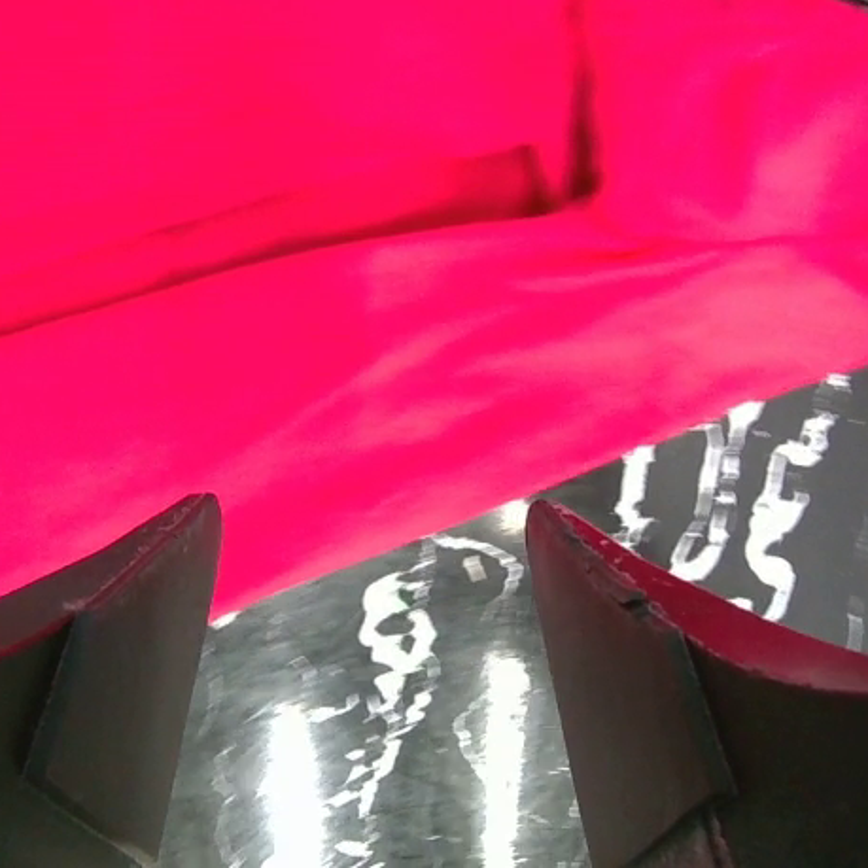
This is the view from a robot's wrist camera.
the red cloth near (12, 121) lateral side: left
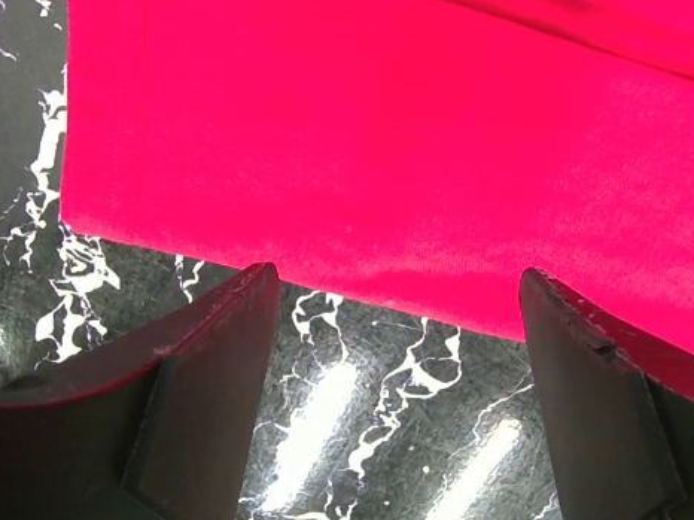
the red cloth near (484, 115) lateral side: right
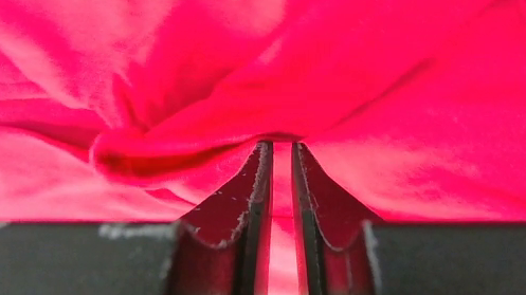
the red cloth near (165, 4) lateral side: left
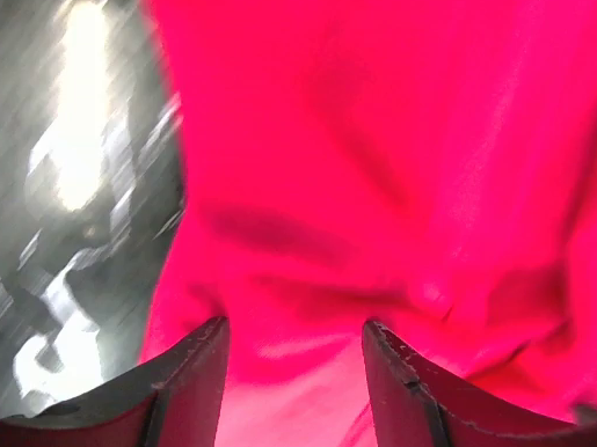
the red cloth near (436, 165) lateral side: right
